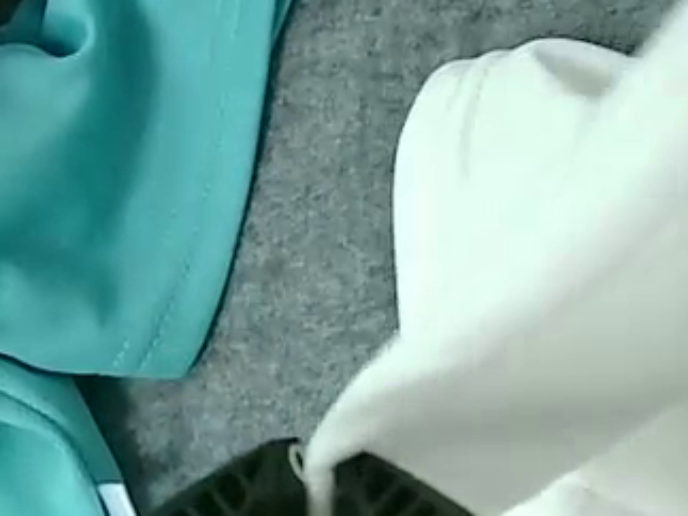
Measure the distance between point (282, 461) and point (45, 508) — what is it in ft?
0.341

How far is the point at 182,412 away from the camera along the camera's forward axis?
8.44 inches

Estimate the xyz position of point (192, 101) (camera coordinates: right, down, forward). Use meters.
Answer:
(-0.034, -0.035, 0.217)

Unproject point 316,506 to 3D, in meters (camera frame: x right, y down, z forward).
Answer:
(-0.004, 0.033, 0.125)

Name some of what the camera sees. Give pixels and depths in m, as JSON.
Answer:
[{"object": "crumpled teal shirt", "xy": [75, 197], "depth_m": 0.209}]

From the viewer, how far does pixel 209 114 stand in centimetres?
21.6

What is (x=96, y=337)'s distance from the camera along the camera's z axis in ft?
0.682

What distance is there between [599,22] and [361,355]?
0.082m

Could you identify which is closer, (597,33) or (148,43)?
(597,33)

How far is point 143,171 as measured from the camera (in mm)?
217

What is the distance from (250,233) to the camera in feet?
0.702

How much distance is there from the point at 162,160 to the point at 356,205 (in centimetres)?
4.6

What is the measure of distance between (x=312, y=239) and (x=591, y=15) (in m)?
0.073

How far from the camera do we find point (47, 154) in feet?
0.672

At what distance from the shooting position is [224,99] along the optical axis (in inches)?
8.47

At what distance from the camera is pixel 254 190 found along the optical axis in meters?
0.215
